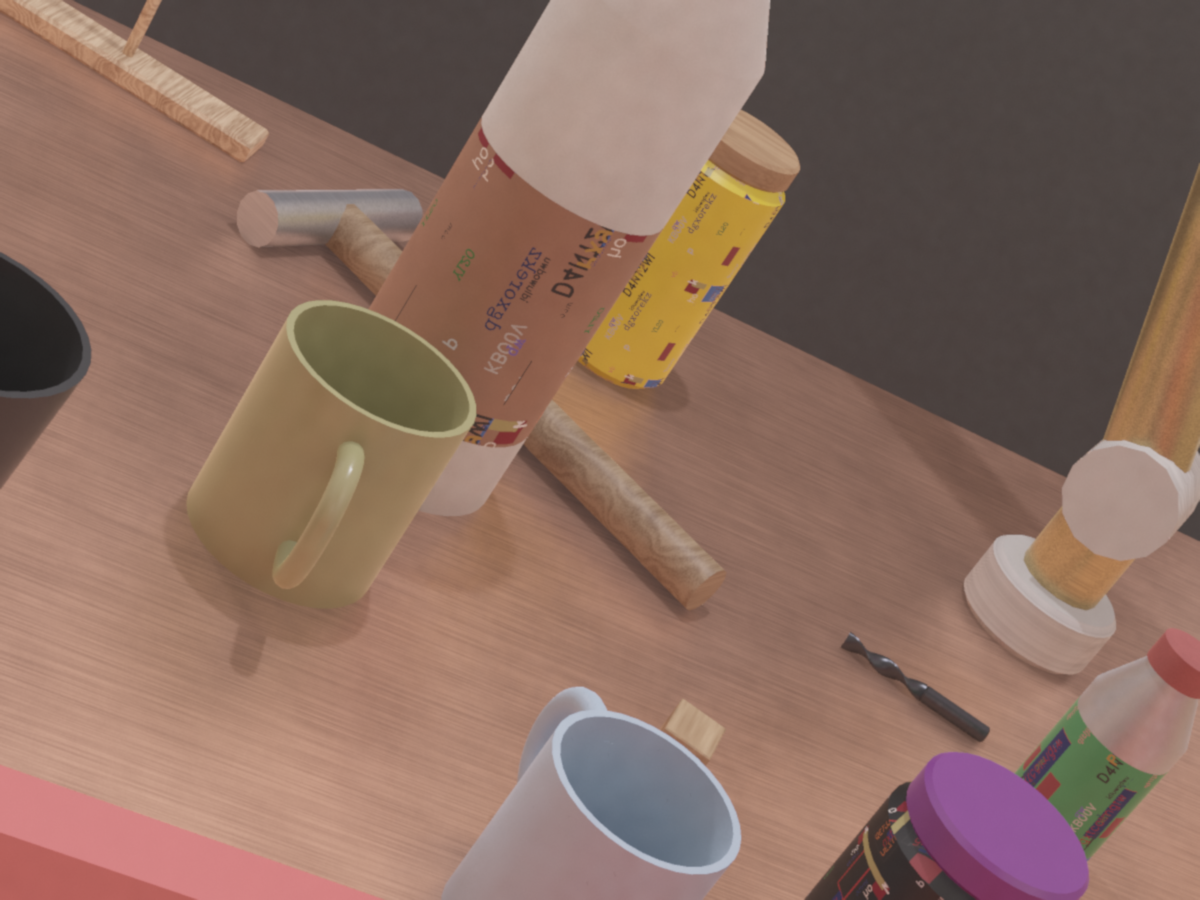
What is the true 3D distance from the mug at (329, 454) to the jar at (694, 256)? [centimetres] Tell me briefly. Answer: Just about 34.6 centimeters.
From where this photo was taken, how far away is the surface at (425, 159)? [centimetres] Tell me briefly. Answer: Close to 152.5 centimeters.
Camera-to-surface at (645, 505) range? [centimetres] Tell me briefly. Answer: Maybe 100.4 centimeters.
